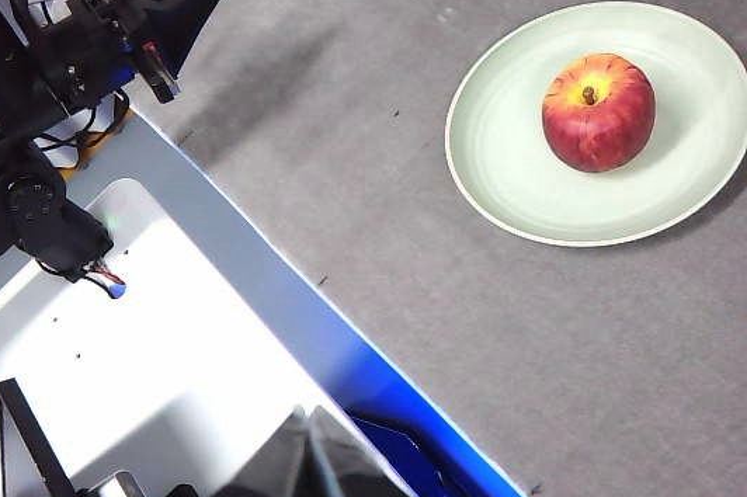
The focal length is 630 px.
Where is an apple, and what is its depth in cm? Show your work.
Position in the image: (600, 110)
Endpoints: (598, 54), (598, 171)
Apparent size = 171 - 54 = 117 px
Real size ≈ 7.5 cm
Distance = focal length × real size / apparent size = 630 × 7.5 / 117 = 40.4 cm
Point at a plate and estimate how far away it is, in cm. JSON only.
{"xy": [508, 138], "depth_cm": 49.3}
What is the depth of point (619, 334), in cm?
41.7
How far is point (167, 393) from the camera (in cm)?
52.4
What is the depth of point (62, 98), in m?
0.44
